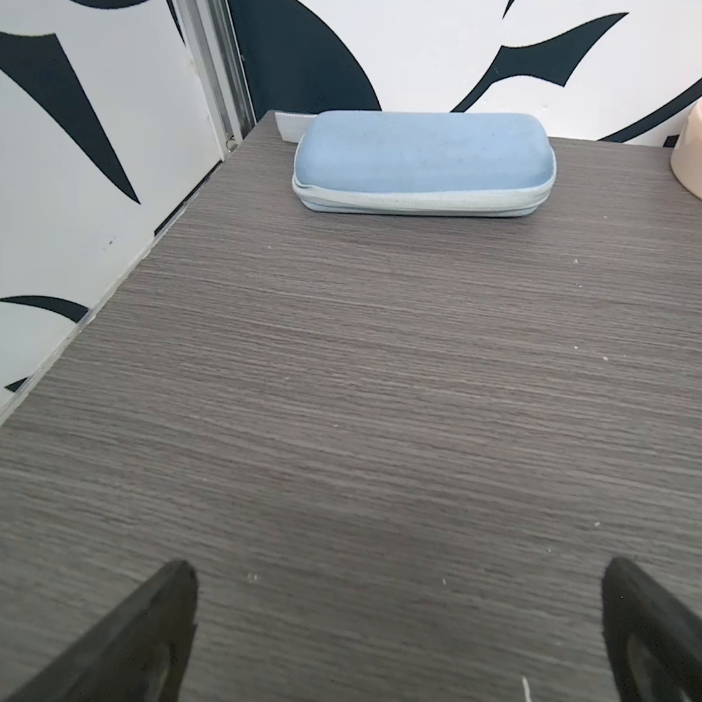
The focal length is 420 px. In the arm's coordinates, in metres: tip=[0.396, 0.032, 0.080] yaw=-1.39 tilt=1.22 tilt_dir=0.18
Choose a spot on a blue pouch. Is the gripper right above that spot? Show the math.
Blue pouch: pixel (421, 160)
Going straight down, the gripper lands at: (383, 657)
Gap right in the image ≈ 0.027 m
Gap up in the image ≈ 0.255 m
Image right, in the arm's axes = (cos(yaw), sin(yaw)) = (cos(-1.39), sin(-1.39)) = (0.180, -0.984)
Image up, in the arm's axes = (-sin(yaw), cos(yaw)) = (0.984, 0.180)
Move = gap right · image right + gap up · image up = 0.027 · (0.180, -0.984) + 0.255 · (0.984, 0.180) = (0.256, 0.019) m
Goal = tip + move = (0.396, 0.032) + (0.256, 0.019) = (0.652, 0.051) m
Length of the move = √(0.256² + 0.019²) = 0.257 m
Lined up (within 0.02 m)? 0.257 ≥ 0.02, so no
